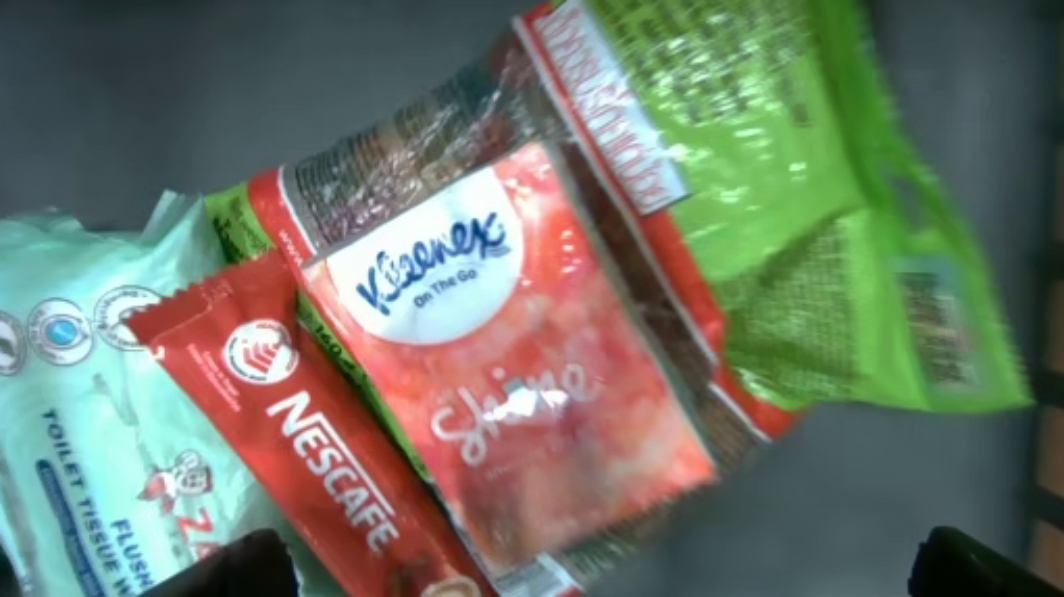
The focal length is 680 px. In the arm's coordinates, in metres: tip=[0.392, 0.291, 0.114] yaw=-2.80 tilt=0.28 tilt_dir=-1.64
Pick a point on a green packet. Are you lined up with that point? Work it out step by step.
Green packet: pixel (686, 69)
Spot straight below the gripper: (566, 381)
Gap right in the picture ≈ 0.024 m
Gap up in the picture ≈ 0.077 m
Picture right, in the arm's axes = (cos(yaw), sin(yaw)) = (cos(-2.80), sin(-2.80)) = (-0.942, -0.335)
Picture up, in the arm's axes = (-sin(yaw), cos(yaw)) = (0.335, -0.942)
Move = gap right × picture right + gap up × picture up = 0.024 × (-0.942, -0.335) + 0.077 × (0.335, -0.942) = (0.003, -0.081) m
New position = tip + move = (0.392, 0.291) + (0.003, -0.081) = (0.395, 0.210) m
Distance to move = √(0.003² + (-0.081)²) = 0.081 m
Lined up (within 0.02 m)? 0.081 ≥ 0.02, so no
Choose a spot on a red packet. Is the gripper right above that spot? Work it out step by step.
Red packet: pixel (238, 354)
Spot straight below the gripper: (566, 381)
Gap right in the picture ≈ -0.073 m
Gap up in the picture ≈ 0.016 m
Picture right, in the arm's axes = (cos(yaw), sin(yaw)) = (cos(-2.80), sin(-2.80)) = (-0.942, -0.335)
Picture up, in the arm's axes = (-sin(yaw), cos(yaw)) = (0.335, -0.942)
Move = gap right × picture right + gap up × picture up = -0.073 × (-0.942, -0.335) + 0.016 × (0.335, -0.942) = (0.074, 0.009) m
New position = tip + move = (0.392, 0.291) + (0.074, 0.009) = (0.466, 0.300) m
Distance to move = √(0.074² + 0.009²) = 0.075 m
Lined up (within 0.02 m)? 0.075 ≥ 0.02, so no
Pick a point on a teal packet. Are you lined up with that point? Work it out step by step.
Teal packet: pixel (109, 481)
Spot straight below the gripper: (566, 381)
Gap right in the picture ≈ -0.103 m
Gap up in the picture ≈ -0.012 m
Picture right, in the arm's axes = (cos(yaw), sin(yaw)) = (cos(-2.80), sin(-2.80)) = (-0.942, -0.335)
Picture up, in the arm's axes = (-sin(yaw), cos(yaw)) = (0.335, -0.942)
Move = gap right × picture right + gap up × picture up = -0.103 × (-0.942, -0.335) + (-0.012) × (0.335, -0.942) = (0.093, 0.046) m
New position = tip + move = (0.392, 0.291) + (0.093, 0.046) = (0.485, 0.337) m
Distance to move = √(0.093² + 0.046²) = 0.104 m
Lined up (within 0.02 m)? 0.104 ≥ 0.02, so no
